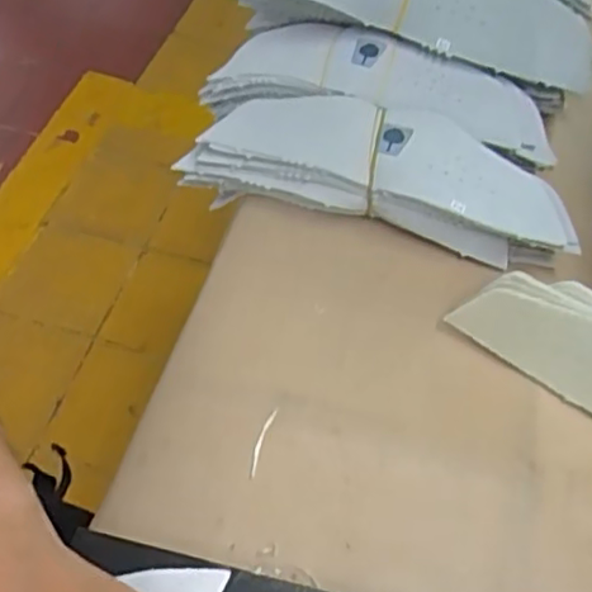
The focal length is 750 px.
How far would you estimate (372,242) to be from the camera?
1.368ft

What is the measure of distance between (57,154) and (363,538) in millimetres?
1333

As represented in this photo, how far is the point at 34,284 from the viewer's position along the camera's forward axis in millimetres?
1303

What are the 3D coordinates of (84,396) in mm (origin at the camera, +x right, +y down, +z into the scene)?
(-344, 162, 1255)

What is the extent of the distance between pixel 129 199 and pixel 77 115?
0.668 ft

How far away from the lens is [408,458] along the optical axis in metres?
0.34

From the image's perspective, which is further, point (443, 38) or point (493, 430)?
point (443, 38)

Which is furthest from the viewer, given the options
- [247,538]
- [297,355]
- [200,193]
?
[200,193]

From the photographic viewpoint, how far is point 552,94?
441mm

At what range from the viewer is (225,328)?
0.38 meters

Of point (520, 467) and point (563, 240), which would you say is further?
point (563, 240)

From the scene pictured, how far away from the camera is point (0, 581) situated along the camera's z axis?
9.46 inches

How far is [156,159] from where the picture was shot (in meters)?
1.50

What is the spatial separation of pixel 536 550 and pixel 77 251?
109.2 cm

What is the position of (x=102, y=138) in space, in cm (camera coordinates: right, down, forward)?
(-38.4, -31.2, 150.0)

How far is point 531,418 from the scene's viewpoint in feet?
1.16

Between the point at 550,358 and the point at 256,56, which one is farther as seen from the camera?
the point at 256,56

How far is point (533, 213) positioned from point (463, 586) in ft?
0.61

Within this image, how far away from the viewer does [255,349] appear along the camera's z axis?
1.227 ft

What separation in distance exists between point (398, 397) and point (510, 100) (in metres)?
0.19

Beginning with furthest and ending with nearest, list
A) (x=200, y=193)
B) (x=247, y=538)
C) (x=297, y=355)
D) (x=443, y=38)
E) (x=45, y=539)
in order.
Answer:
(x=200, y=193)
(x=443, y=38)
(x=297, y=355)
(x=247, y=538)
(x=45, y=539)

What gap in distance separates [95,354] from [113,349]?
35mm

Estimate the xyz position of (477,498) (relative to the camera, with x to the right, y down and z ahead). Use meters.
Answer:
(0.080, 0.089, 0.334)
